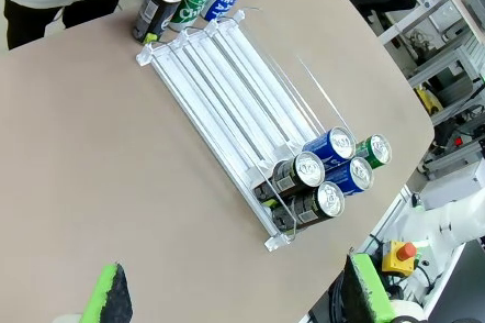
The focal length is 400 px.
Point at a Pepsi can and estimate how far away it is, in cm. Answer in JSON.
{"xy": [353, 176], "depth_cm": 55.5}
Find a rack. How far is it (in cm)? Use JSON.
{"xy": [256, 121], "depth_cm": 68.2}
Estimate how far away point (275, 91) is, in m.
0.730
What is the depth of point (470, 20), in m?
1.687
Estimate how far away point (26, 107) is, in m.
0.516
